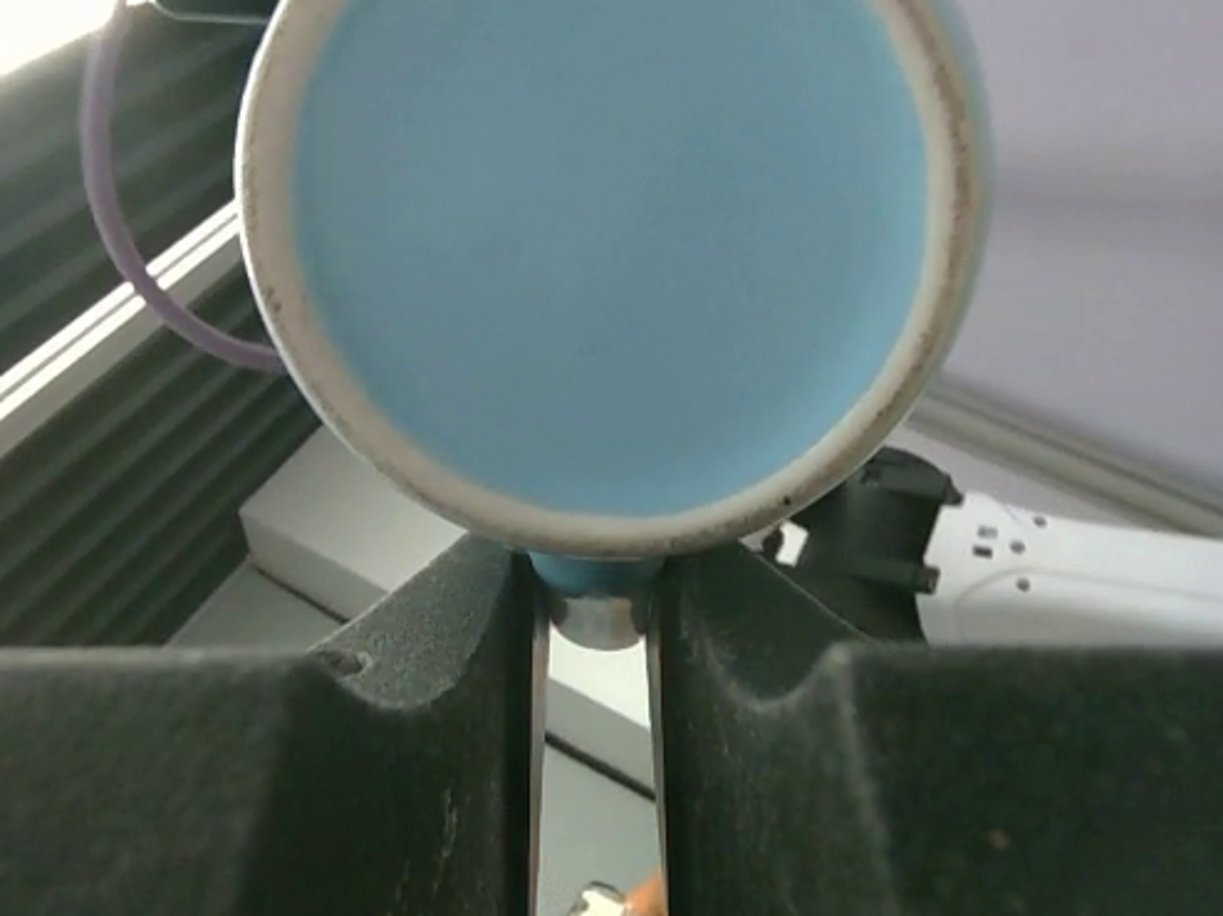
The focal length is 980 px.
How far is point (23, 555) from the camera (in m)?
2.580
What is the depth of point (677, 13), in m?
0.074
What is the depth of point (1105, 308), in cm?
64.5
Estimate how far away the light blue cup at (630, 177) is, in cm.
7.9
